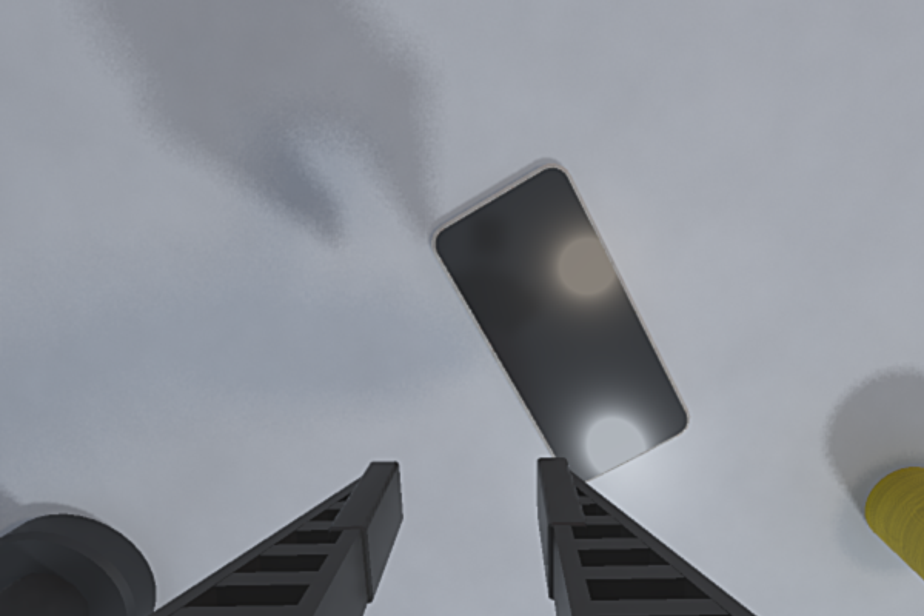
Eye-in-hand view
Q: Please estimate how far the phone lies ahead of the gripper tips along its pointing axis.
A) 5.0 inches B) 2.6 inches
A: A) 5.0 inches
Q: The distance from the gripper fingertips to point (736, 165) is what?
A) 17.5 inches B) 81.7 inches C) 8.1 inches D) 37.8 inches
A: C) 8.1 inches
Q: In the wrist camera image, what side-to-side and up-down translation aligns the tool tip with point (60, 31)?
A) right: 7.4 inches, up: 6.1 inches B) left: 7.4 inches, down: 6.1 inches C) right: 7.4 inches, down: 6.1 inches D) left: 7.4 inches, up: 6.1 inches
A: D) left: 7.4 inches, up: 6.1 inches
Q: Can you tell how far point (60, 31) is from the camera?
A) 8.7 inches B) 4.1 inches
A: A) 8.7 inches
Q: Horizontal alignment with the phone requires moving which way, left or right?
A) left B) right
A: B) right
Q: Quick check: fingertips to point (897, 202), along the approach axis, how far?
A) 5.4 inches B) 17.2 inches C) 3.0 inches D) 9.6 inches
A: A) 5.4 inches
